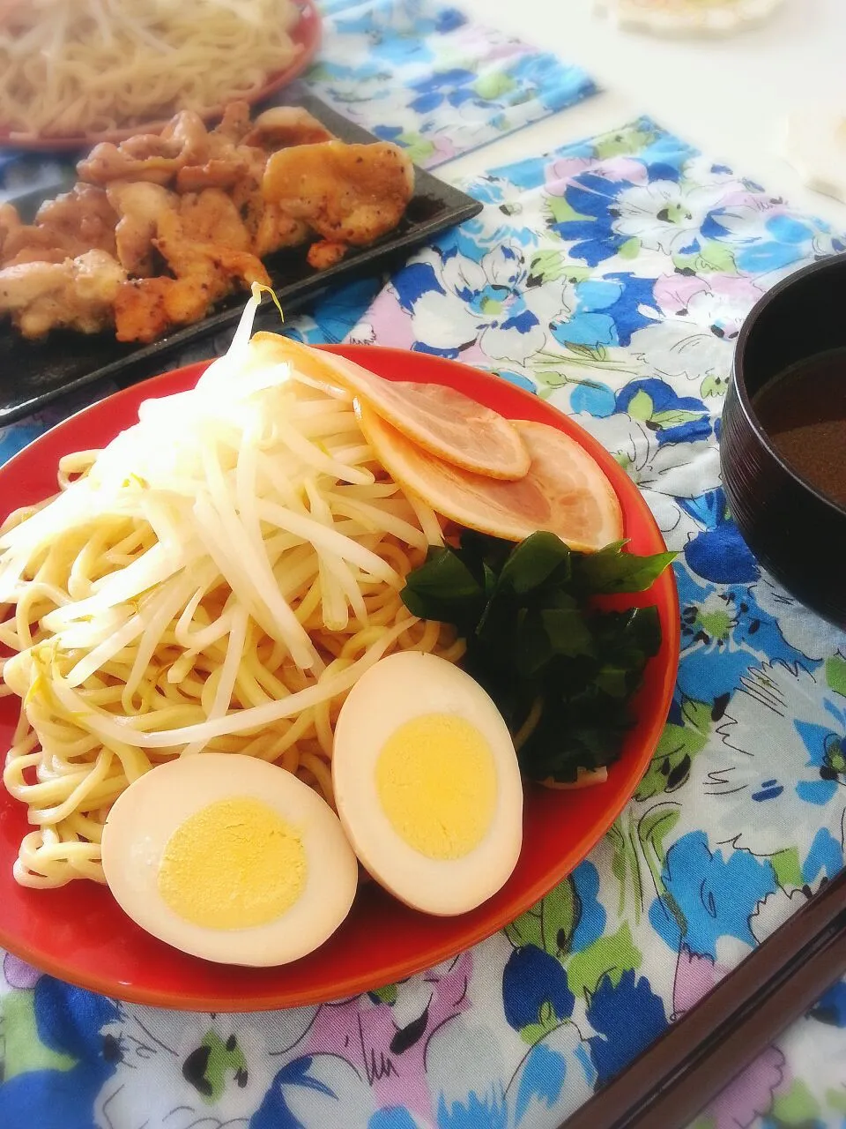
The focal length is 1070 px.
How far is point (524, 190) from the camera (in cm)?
41.9
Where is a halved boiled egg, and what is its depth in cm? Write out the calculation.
Position in the image: (429, 782)
Endpoints: (395, 654), (460, 911)
Size in pixels = sqrt((460 - 395)**2 + (911 - 654)**2) = 265 px
Actual size ~ 5.4 cm
Depth = focal length * actual size / size in pixels = 1070 * 5.4 / 265 = 21.8 cm
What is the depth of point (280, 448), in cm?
25.7
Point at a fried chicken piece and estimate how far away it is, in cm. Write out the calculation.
Position in the image: (188, 285)
Endpoints: (116, 325), (247, 250)
Size in pixels = sqrt((247 - 116)**2 + (325 - 250)**2) = 151 px
Actual size ~ 5.0 cm
Depth = focal length * actual size / size in pixels = 1070 * 5.0 / 151 = 35.4 cm
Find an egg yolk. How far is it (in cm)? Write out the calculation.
Position in the image: (233, 866)
Endpoints: (158, 883), (305, 849)
Size in pixels = sqrt((305 - 158)**2 + (883 - 849)**2) = 151 px
Actual size ~ 3.0 cm
Depth = focal length * actual size / size in pixels = 1070 * 3.0 / 151 = 21.3 cm
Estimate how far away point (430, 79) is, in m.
0.489
